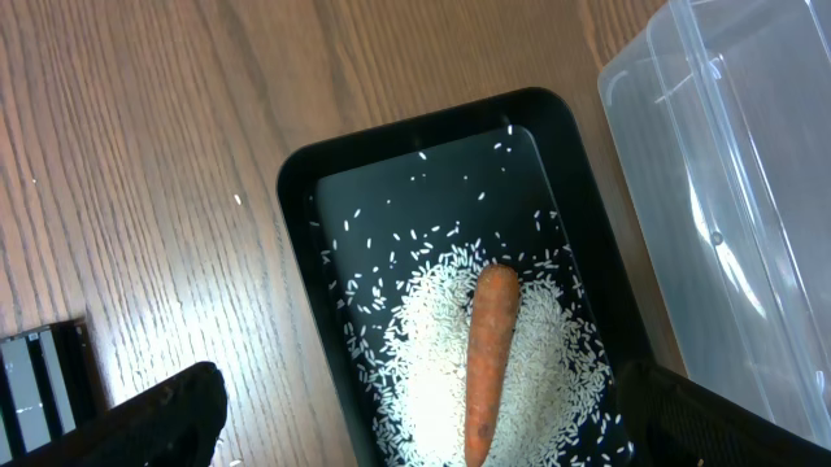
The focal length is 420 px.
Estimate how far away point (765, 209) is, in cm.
31.6
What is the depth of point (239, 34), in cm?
28.2
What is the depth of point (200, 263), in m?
0.265
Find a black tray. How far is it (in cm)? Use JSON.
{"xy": [361, 169], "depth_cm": 28.1}
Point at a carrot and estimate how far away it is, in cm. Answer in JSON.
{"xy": [497, 286], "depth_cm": 26.0}
